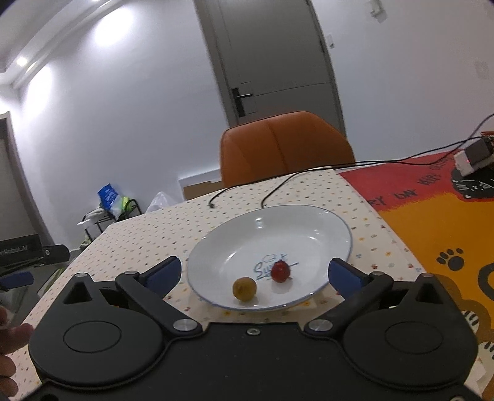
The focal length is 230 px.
Ignore everything else; how wide is the red fruit located at [280, 270], in inches? Use a full sentence.

The red fruit located at [280, 270] has a width of 0.9 in.

Report the point-to-point distance between the red fruit located at [280, 270] and the yellow fruit located at [244, 287]. Measure in inches. Reply in plain English.

Straight-line distance, the red fruit located at [280, 270] to the yellow fruit located at [244, 287]: 1.8 in.

I want the one farther from the camera, the white plate or the orange chair. Use a full sentence.

Ranking the white plate and the orange chair by depth, the farther comes out as the orange chair.

